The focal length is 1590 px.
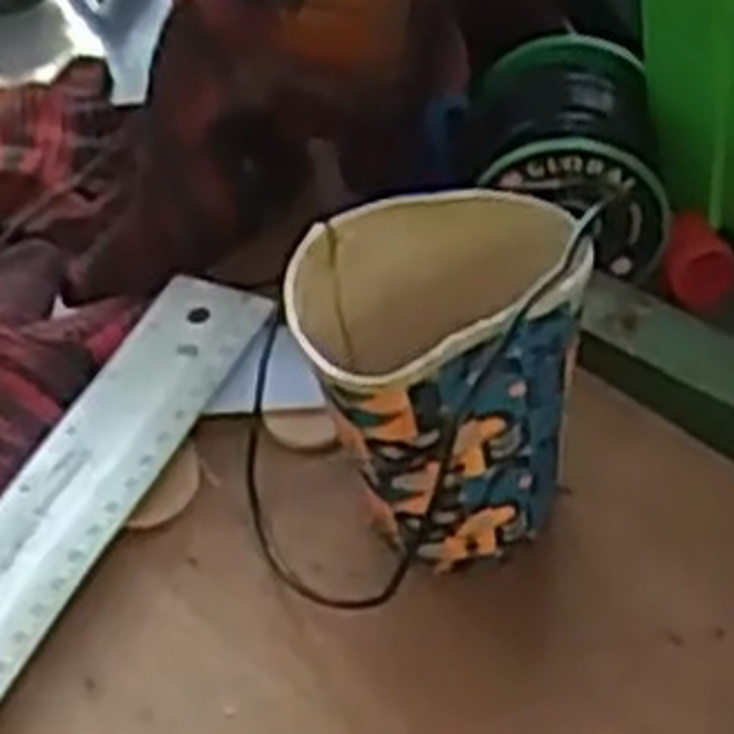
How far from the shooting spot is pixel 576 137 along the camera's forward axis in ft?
1.74

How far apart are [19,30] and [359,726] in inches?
17.36

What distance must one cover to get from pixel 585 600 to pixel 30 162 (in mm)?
306

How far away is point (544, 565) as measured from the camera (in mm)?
467

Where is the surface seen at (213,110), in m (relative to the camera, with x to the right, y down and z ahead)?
(-0.055, -0.091, 0.571)

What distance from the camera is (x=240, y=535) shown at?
491mm

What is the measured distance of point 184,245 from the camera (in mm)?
559

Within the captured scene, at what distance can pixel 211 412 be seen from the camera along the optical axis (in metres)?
0.52

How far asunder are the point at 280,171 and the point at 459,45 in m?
0.09

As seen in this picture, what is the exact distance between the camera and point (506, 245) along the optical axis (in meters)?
0.46

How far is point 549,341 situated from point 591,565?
78 millimetres

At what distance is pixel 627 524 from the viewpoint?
0.48 metres

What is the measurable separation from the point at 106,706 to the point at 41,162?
10.47 inches

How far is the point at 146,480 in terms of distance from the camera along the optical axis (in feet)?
1.63

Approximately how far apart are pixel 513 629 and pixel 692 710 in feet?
0.18

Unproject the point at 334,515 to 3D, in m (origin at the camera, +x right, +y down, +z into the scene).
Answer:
(-0.010, 0.045, 0.490)

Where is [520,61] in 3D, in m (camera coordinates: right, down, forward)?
(0.056, -0.111, 0.574)

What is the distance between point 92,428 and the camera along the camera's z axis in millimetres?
508
